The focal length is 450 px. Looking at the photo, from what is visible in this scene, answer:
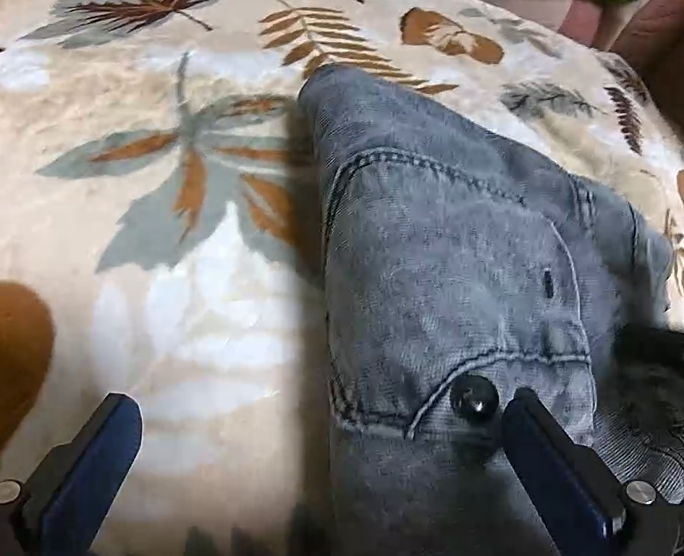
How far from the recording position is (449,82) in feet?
1.091

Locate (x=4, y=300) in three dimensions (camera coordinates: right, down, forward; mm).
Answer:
(-128, 9, 133)

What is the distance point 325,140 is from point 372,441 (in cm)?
12.8

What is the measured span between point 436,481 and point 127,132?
209 mm

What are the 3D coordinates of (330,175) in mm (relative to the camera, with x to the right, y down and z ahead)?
(-4, -41, 176)

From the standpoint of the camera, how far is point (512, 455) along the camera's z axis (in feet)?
0.330

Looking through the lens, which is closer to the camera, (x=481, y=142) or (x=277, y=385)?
(x=277, y=385)

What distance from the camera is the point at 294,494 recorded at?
137mm

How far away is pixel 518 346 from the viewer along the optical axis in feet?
0.439

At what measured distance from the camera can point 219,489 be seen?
12.9 centimetres

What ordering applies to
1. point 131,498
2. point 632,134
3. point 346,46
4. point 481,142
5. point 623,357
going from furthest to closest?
point 632,134 > point 346,46 > point 481,142 > point 623,357 > point 131,498

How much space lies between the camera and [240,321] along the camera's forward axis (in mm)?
166

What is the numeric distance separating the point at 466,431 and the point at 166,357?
10.3cm

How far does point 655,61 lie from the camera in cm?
63.4

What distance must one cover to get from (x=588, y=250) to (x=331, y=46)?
0.245 metres

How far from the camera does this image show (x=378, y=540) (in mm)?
104

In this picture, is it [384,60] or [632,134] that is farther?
[632,134]

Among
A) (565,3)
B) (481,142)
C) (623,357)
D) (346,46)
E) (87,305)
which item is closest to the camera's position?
(87,305)

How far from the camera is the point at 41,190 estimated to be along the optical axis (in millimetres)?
166

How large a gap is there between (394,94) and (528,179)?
3.02 inches

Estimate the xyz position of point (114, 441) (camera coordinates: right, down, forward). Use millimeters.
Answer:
(-54, 39, 90)

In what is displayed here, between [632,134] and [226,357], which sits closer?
[226,357]

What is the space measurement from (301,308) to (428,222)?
0.203 ft
